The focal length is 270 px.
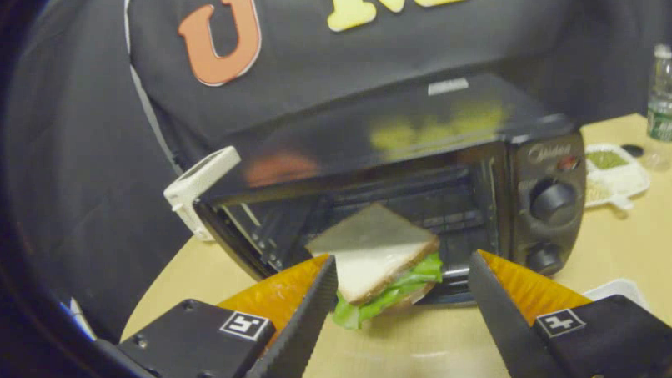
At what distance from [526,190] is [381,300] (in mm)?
177

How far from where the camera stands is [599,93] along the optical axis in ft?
1.150

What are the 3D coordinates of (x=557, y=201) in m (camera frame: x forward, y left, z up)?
(0.132, -0.142, -0.015)

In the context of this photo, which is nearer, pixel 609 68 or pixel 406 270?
pixel 406 270

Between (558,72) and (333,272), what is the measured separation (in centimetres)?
62.0

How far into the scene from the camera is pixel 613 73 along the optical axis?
1.004 ft

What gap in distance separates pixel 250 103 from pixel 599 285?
0.796 m

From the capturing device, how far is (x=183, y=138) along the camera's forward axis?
87.8 cm

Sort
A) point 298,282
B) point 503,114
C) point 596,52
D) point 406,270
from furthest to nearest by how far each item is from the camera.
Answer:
1. point 596,52
2. point 406,270
3. point 503,114
4. point 298,282

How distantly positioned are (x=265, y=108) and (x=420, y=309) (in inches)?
24.10

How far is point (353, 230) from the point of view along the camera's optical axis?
1.095ft

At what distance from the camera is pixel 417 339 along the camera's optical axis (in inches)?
8.81

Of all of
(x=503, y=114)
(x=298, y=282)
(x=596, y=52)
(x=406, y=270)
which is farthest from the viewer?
(x=596, y=52)

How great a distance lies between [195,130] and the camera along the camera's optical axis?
0.780 meters

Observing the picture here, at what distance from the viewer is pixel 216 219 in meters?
0.256

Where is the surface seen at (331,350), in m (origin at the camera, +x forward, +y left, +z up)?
(0.251, 0.019, -0.206)

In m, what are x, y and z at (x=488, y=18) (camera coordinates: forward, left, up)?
(0.376, -0.297, 0.396)

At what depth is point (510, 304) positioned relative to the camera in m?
0.082

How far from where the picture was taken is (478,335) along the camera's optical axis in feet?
0.635

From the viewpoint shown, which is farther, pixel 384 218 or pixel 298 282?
pixel 384 218

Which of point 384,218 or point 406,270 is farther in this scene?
point 384,218

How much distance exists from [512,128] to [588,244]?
0.222 metres

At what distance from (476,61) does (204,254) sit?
0.781m
